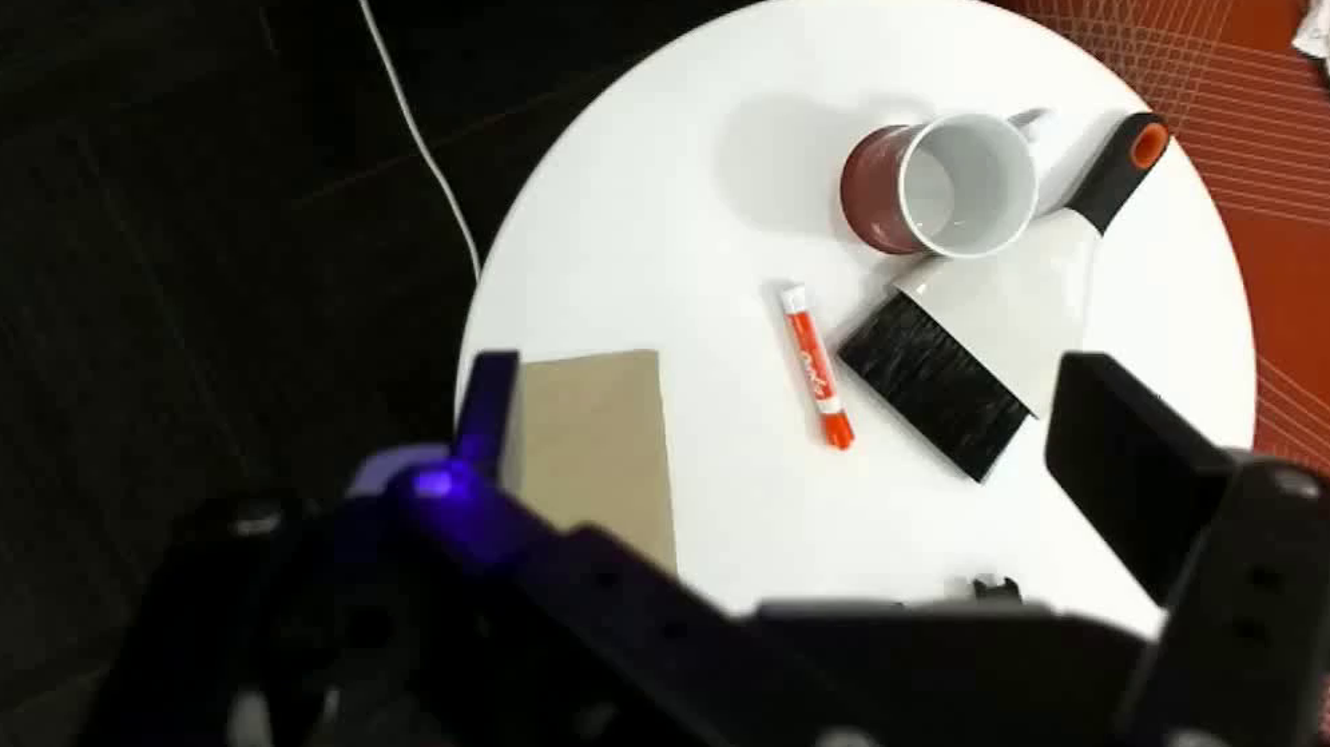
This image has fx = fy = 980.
Input: Set the gripper width for the red mug cup at (939, 178): how wide is it? Roughly is fine. Tell me briefly.
Output: About 12 cm across.
Input: Checking: how far is the black-bristled brush at (956, 349) from my camera right now? Roughly is fine. Tell me briefly.
Output: Approximately 68 cm.
